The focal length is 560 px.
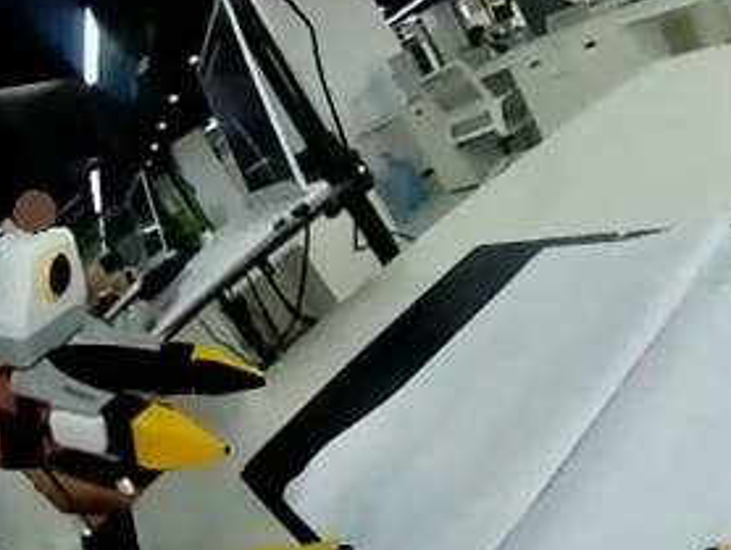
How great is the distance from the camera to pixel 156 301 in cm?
72.5

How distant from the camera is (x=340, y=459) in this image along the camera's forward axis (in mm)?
347

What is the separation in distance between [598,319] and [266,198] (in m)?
0.54

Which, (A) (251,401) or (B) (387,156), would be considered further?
(B) (387,156)

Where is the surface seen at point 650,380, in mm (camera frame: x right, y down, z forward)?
(132, 49, 232)

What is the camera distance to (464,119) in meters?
3.38

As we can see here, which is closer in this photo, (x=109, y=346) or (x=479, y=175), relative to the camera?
(x=109, y=346)

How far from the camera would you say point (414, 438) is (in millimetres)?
321

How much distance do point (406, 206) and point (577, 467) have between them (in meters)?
3.93

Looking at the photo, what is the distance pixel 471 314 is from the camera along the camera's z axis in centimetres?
42.9

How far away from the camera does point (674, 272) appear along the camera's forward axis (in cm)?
29.6

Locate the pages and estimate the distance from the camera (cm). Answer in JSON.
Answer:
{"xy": [706, 435], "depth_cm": 18.3}

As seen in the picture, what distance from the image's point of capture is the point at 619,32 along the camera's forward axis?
89.06 inches

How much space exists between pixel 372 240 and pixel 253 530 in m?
0.48

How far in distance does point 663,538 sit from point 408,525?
12.9cm

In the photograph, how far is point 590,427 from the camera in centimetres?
23.1

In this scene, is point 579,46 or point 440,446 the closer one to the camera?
point 440,446

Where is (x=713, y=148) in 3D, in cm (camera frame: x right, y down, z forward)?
(32.1, -12.8, 44.3)
